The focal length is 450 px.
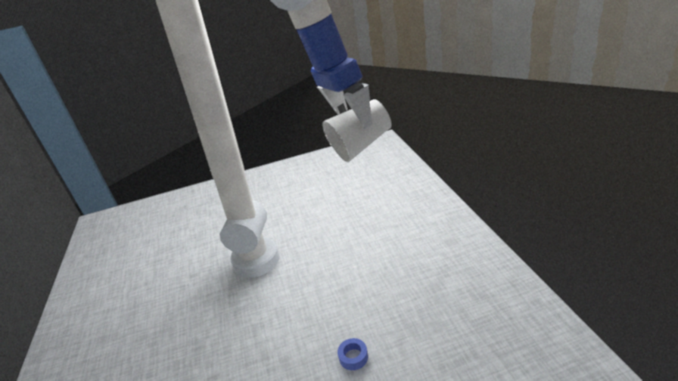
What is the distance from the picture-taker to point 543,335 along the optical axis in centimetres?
76.6

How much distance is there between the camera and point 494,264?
921 millimetres

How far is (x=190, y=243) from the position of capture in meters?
1.152

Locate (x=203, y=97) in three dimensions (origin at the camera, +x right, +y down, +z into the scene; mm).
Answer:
(-240, -166, 791)

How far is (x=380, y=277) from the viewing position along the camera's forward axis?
944 mm

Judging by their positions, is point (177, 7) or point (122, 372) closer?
point (177, 7)

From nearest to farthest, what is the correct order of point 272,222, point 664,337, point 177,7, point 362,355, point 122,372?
point 177,7
point 362,355
point 122,372
point 272,222
point 664,337

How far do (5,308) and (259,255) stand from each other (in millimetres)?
511

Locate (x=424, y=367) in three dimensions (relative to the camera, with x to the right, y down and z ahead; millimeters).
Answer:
(145, 298, 752)

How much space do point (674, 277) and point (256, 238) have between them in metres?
1.890

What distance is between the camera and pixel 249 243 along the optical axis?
95.6cm

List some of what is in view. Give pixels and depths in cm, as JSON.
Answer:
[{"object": "cup", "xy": [356, 131], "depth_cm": 78.6}]

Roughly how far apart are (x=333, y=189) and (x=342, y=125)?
0.490 m

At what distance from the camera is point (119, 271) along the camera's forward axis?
1.104 m

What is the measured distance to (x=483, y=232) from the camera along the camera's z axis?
3.310 ft

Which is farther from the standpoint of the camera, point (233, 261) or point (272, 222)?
point (272, 222)

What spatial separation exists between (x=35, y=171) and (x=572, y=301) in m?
1.992

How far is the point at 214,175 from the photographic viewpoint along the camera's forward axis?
34.94 inches
